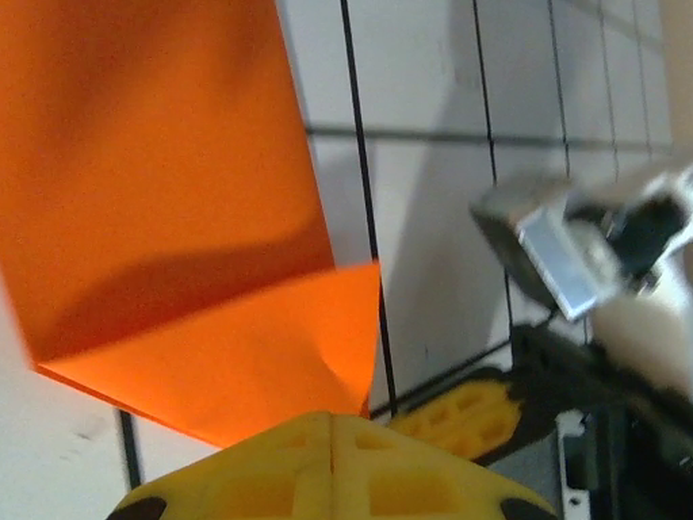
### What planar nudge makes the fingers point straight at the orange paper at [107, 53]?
Needs 52 millimetres to the left and 57 millimetres up to point at the orange paper.

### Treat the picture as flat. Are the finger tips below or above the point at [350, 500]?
The finger tips appear above the point at [350, 500] in the picture.

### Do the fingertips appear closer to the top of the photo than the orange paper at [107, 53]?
No.

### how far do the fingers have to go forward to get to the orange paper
It's 66 millimetres.

